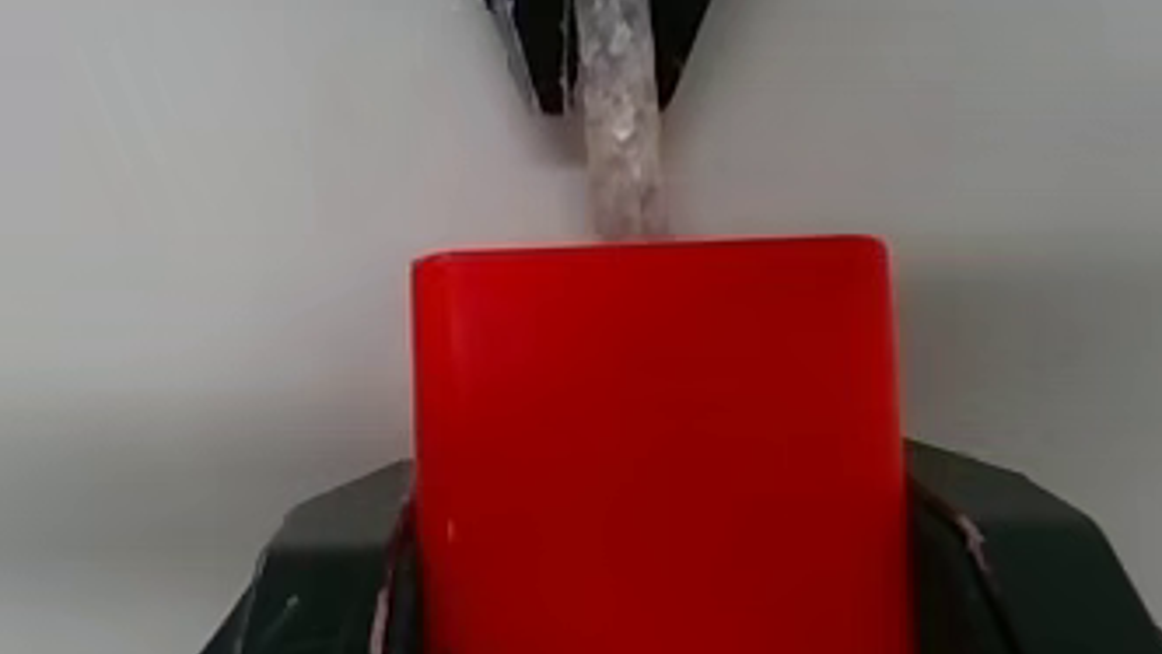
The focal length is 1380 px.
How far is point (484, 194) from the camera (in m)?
0.108
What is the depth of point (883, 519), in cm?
7.8
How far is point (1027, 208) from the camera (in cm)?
10.7
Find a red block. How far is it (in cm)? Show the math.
Pixel: (659, 445)
Edges: (416, 499), (906, 483)
Size in pixels = sqrt((906 - 416)^2 + (499 - 483)^2) = 490 px
Real size: about 2.8 cm
Depth = focal length * real size / size in pixels = 1380 * 2.8 / 490 = 7.9 cm
